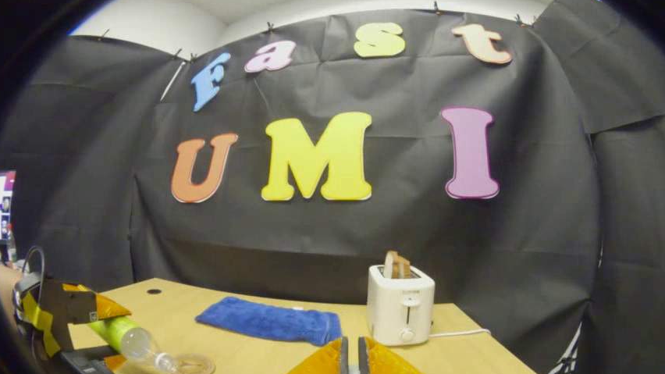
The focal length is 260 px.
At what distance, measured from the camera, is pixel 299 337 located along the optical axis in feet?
1.471

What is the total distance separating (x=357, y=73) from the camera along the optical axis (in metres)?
0.762

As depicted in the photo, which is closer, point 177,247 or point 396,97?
point 396,97

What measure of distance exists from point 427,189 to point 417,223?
0.102 metres

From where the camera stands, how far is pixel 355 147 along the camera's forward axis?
70.6cm

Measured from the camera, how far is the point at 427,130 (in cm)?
63.5

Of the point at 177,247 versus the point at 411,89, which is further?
the point at 177,247

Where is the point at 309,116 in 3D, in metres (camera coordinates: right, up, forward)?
(-0.071, 0.252, 0.774)

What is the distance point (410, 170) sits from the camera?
63.6 cm

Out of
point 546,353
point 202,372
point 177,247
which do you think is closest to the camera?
point 202,372

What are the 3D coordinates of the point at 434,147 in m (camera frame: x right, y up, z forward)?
(0.253, 0.126, 0.616)

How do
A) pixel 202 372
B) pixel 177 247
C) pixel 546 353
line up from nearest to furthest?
pixel 202 372 → pixel 546 353 → pixel 177 247

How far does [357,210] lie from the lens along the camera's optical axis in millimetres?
672

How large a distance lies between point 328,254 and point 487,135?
1.796 feet

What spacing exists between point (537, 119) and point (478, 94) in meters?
0.177

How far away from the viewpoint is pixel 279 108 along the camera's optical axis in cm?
82.3

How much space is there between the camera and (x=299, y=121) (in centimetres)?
78.5

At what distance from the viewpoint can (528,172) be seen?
0.504 meters

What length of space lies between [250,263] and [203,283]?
0.817ft

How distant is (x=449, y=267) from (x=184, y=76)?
4.859ft

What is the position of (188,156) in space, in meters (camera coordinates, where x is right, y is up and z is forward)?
(-0.557, 0.168, 0.895)

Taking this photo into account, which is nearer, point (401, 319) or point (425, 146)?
point (401, 319)

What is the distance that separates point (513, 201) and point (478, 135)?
7.88 inches
